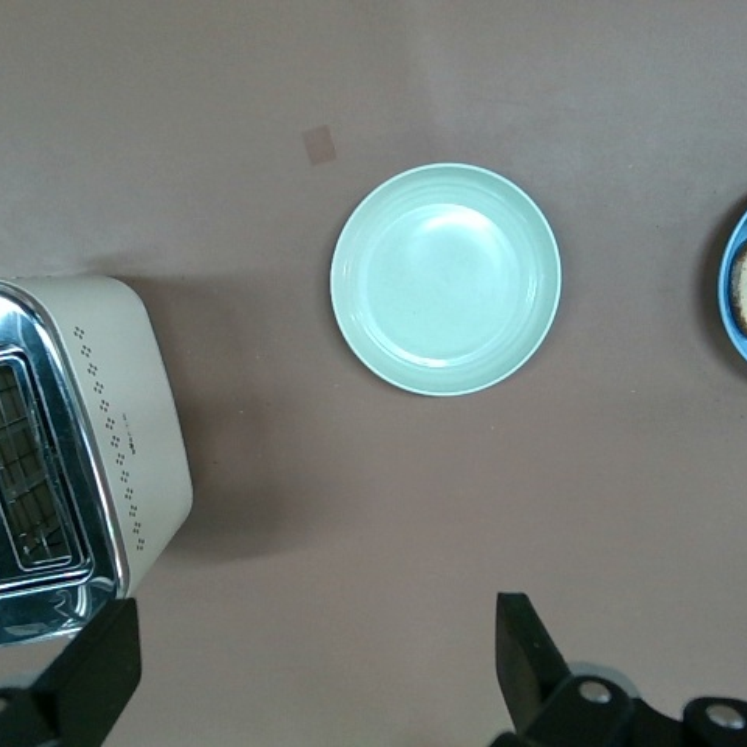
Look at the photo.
[request] Sliding the camera sideways to centre the toaster, which way should it move, left or right?
[reply] left
[request] To get the toaster more centred, should the arm rotate the camera a bit right?
[reply] no
